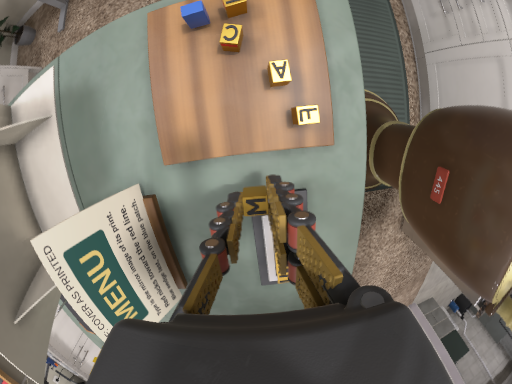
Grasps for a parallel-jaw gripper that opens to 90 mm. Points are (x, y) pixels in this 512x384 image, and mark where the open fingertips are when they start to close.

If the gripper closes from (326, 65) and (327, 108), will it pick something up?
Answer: No

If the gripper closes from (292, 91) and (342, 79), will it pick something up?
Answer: No

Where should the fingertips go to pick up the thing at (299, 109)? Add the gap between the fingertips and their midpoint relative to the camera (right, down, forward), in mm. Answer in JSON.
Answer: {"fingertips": [[299, 96], [306, 133]], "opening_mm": 41, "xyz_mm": [49, -80, 197]}

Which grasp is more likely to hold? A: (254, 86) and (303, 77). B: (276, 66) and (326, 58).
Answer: A

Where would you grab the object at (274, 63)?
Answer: [[257, 78], [297, 72]]

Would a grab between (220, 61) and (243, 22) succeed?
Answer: Yes

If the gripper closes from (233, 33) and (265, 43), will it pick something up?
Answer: No

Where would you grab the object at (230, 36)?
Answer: [[213, 40], [252, 42]]

